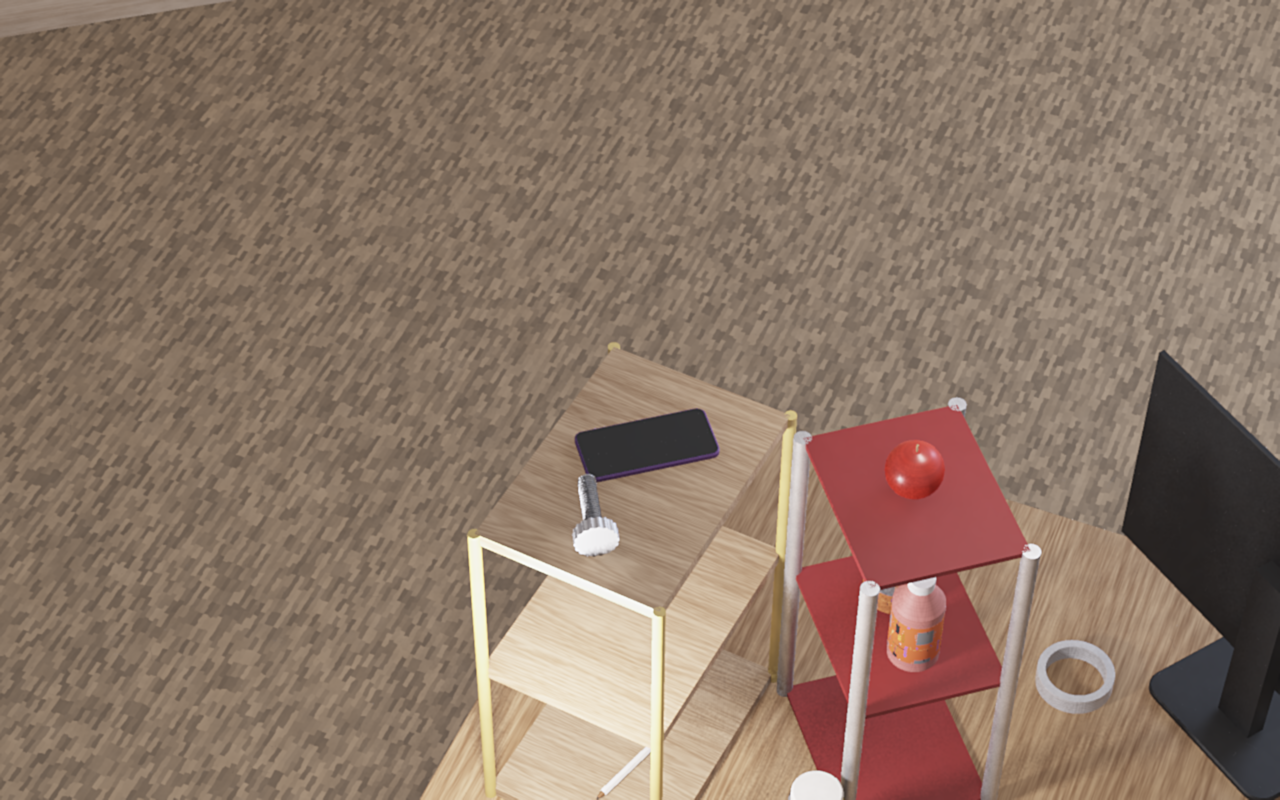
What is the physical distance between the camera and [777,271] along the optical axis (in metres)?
5.01

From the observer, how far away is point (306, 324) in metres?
4.92

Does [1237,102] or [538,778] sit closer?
[538,778]

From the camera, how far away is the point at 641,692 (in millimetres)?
3028

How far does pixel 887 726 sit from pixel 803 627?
0.19 m

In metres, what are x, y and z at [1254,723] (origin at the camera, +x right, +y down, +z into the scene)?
(0.747, 0.393, 3.265)

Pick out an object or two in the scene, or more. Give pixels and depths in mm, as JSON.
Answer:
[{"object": "bolt", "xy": [593, 525], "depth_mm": 2825}]

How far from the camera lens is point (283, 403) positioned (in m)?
4.78

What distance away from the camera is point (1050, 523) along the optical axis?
11.572 feet

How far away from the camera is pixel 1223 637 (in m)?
3.39

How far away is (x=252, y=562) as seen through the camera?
14.879 ft

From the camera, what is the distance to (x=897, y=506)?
2.93 meters

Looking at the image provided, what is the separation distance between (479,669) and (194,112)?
252.6cm

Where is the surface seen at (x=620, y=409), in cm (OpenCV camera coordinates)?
(-2.2, 1.1, 300.1)

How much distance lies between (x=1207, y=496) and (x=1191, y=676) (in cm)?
27.6

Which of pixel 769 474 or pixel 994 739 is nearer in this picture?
pixel 994 739

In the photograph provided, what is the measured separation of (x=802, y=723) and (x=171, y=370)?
191.1cm

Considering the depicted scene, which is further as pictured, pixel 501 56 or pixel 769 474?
pixel 501 56
